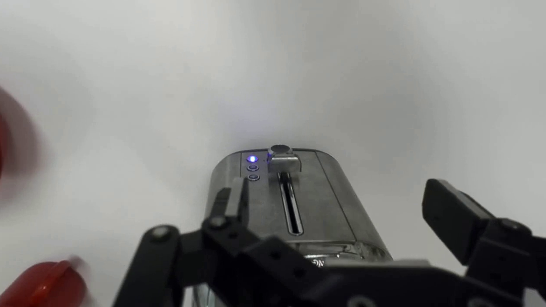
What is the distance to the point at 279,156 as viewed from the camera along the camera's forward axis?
12.02 inches

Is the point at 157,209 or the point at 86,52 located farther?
the point at 157,209

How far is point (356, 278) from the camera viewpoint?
3.58 inches

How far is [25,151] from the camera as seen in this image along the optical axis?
36.3cm

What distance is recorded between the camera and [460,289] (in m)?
0.078

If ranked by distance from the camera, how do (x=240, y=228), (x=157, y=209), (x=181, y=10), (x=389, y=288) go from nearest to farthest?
(x=389, y=288) → (x=240, y=228) → (x=181, y=10) → (x=157, y=209)

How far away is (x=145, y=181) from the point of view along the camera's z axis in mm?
381

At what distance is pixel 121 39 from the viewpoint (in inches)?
12.99

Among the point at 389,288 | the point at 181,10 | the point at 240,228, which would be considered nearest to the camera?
the point at 389,288

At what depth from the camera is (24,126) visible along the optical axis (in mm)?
354

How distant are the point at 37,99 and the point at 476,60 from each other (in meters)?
0.482

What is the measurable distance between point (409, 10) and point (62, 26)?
1.169 feet

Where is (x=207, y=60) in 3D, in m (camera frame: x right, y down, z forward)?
(-0.069, -0.099, 0.341)

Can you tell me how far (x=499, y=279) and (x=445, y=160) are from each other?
0.348m

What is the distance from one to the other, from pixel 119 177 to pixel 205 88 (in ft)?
0.490

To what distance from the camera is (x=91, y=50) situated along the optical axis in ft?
1.089

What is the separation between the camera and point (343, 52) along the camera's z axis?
0.345 meters

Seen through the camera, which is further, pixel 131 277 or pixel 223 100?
pixel 223 100

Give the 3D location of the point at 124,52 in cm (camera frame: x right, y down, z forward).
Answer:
(-15.5, -10.6, 33.4)

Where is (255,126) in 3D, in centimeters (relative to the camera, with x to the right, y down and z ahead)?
(-2.0, -3.1, 36.7)

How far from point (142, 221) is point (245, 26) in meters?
0.264

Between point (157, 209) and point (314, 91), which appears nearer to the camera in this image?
point (314, 91)

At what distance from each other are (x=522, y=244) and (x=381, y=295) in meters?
0.058
